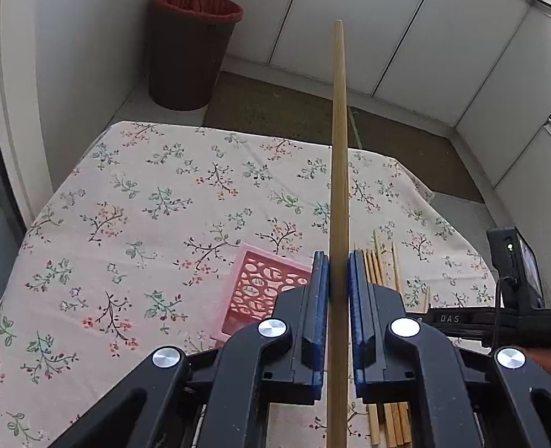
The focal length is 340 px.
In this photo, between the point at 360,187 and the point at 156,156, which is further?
the point at 360,187

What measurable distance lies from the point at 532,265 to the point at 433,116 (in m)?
1.134

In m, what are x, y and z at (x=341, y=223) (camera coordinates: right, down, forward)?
(0.024, 0.000, 0.126)

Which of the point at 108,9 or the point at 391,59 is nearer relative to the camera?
the point at 108,9

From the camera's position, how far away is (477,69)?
101.3 centimetres

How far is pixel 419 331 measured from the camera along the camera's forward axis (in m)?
0.077

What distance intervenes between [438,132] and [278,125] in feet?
2.364

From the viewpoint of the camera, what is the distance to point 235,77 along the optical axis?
1126 mm

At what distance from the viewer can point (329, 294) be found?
0.113 m

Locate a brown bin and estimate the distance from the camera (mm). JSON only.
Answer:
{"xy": [190, 56], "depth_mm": 797}

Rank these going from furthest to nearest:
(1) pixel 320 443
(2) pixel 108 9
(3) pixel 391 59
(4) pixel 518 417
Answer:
(3) pixel 391 59 → (2) pixel 108 9 → (1) pixel 320 443 → (4) pixel 518 417

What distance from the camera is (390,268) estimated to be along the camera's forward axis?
405 millimetres

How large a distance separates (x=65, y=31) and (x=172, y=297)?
0.481 m

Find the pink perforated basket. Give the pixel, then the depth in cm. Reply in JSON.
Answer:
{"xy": [258, 288], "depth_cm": 27.2}

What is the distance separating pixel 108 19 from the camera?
1.875 feet

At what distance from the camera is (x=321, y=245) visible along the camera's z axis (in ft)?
1.315

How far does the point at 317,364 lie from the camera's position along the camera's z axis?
81 millimetres

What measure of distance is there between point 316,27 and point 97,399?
1.108 m

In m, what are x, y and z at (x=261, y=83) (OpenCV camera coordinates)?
(-0.064, -0.496, 1.143)
